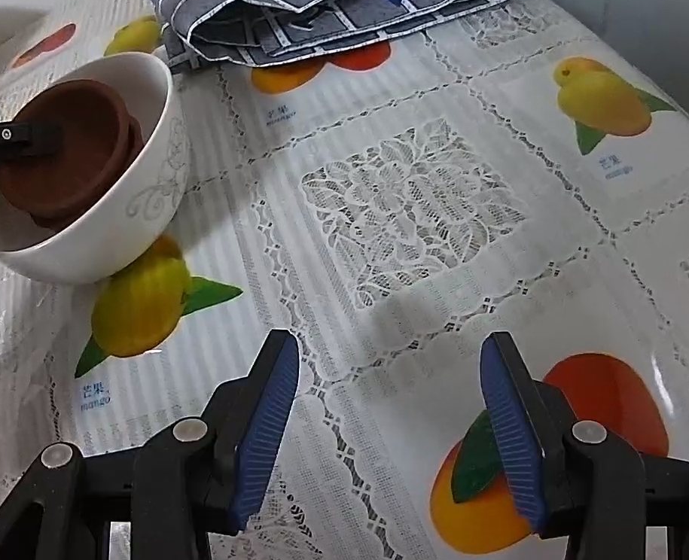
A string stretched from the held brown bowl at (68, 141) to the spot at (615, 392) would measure 0.255 m.
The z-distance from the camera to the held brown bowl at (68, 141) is 0.190 m.
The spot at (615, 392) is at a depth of 0.137 m.
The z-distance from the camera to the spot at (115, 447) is 0.167 m.
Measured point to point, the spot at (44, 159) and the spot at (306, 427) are 0.171 m apart.
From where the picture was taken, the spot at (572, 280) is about 0.159 m away.
